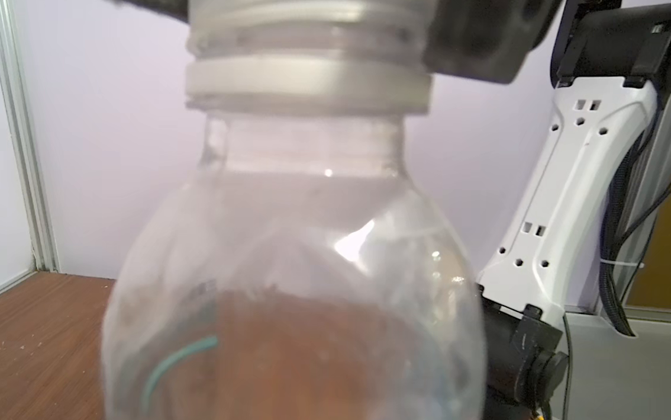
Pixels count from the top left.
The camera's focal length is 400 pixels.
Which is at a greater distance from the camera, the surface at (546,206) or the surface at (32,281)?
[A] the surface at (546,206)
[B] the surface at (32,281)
B
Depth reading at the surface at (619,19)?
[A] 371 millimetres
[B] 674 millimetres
A
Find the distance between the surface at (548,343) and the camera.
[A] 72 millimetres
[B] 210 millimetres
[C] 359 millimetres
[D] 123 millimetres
C
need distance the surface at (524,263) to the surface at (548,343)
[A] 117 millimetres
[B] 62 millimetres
B
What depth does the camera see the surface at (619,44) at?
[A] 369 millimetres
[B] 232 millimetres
A
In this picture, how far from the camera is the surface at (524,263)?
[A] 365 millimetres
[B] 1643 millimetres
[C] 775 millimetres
A
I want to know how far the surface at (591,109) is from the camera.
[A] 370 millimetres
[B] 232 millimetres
A
